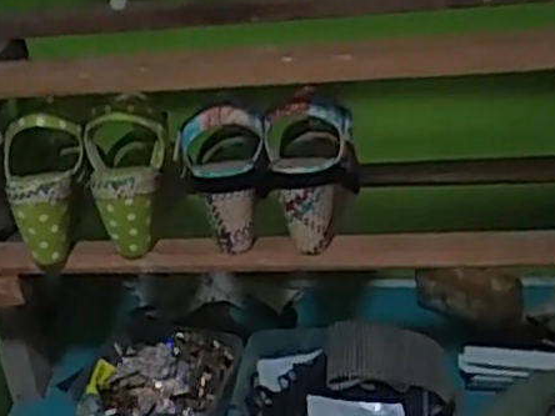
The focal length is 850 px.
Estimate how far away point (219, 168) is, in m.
0.760
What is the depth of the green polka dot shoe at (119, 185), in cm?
80.2
